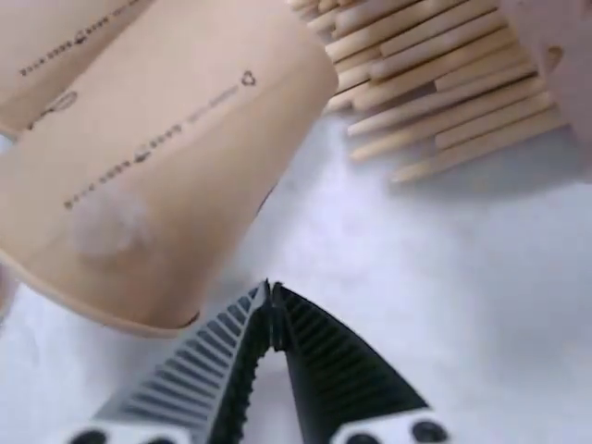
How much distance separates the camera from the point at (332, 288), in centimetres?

Approximately 14.2 centimetres.

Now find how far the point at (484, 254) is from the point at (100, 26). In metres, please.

Approximately 0.137 metres.

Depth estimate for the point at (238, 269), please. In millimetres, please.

Approximately 156 millimetres.

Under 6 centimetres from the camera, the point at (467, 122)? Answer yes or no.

No.

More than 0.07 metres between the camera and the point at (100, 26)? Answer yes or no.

Yes.

